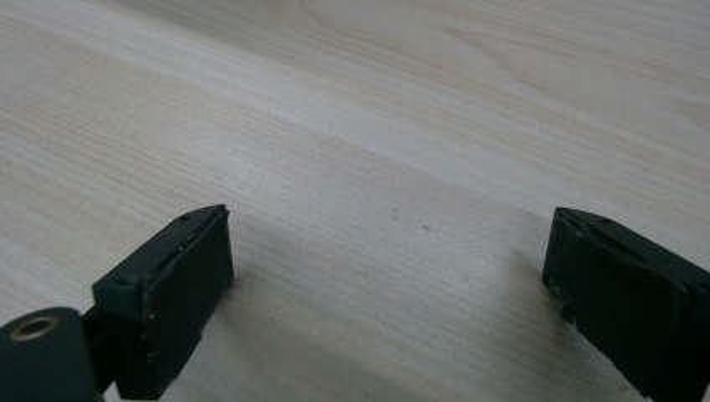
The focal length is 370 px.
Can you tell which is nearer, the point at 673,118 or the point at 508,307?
the point at 508,307

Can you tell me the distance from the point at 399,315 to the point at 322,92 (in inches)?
3.26

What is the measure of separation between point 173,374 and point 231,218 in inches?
2.05

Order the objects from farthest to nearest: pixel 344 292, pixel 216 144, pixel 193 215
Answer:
pixel 216 144 → pixel 344 292 → pixel 193 215

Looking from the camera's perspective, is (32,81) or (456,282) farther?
(32,81)

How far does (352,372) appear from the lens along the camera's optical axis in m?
0.090

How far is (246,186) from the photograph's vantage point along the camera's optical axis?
115 millimetres

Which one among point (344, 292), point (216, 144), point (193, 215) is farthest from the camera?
point (216, 144)

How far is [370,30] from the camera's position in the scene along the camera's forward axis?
150mm

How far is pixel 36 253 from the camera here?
0.343ft

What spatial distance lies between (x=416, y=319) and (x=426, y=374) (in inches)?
0.53

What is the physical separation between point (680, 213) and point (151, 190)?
0.164 meters

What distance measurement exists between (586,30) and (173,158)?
168mm

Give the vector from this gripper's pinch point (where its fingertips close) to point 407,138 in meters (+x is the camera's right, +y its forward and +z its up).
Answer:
(0.009, 0.011, 0.028)

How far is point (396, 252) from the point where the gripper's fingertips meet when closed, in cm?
1.2

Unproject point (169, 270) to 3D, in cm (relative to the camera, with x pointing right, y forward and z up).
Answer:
(-3.2, 6.2, -1.2)

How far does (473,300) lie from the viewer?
9.8 cm

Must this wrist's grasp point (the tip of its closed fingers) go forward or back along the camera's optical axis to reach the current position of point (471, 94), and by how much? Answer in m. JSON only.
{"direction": "forward", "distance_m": 0.021}

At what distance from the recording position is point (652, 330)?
0.198ft

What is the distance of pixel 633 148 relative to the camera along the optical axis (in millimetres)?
121

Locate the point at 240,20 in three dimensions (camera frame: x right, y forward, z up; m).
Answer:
(-0.048, 0.153, 0.076)

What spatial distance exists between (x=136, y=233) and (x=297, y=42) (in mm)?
93

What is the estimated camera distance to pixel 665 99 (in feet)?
0.431

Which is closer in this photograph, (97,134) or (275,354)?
(275,354)

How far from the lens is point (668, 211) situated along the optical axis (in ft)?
0.362

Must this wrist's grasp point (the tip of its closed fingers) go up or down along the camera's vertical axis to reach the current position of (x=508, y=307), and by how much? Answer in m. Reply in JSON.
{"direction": "down", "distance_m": 0.022}

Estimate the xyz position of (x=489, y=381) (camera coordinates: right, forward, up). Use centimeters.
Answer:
(3.3, 8.9, -4.4)
